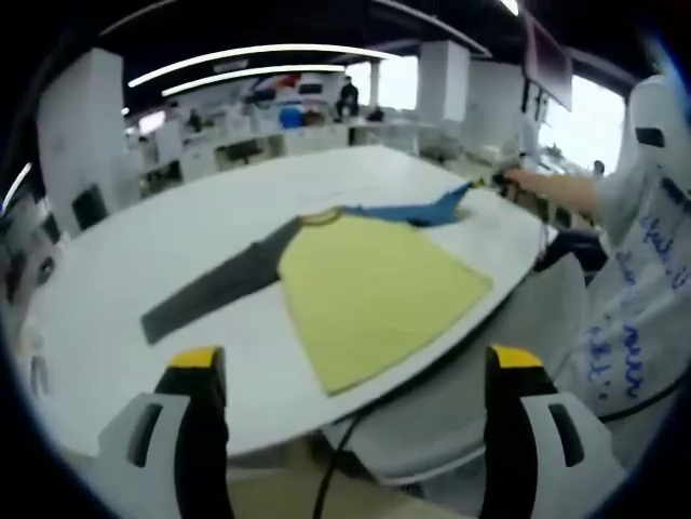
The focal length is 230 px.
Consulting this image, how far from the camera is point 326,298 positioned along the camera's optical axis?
0.382m

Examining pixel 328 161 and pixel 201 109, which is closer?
pixel 328 161

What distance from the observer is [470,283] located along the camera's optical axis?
41.3 centimetres

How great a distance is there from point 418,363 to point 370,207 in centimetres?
47.5

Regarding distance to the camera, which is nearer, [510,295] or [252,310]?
[252,310]

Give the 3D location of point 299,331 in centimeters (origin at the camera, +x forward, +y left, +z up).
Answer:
(32.8, 8.2, -11.8)

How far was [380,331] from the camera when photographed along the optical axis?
1.096ft

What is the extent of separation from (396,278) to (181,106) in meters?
7.460

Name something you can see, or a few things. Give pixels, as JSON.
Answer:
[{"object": "large white desk", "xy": [109, 270]}]

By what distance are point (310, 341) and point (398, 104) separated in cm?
629.4

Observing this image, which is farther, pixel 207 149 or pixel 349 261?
pixel 207 149

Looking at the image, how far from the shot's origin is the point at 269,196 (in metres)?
0.725

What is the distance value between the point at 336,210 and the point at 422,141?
11.060 feet

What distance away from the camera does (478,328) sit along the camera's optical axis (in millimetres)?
349

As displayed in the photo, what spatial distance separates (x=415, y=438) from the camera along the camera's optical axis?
0.685ft

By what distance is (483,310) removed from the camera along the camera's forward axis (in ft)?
1.185

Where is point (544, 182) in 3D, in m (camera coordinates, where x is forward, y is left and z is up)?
(0.391, -0.462, 0.172)

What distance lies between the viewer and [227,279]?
1.344 ft
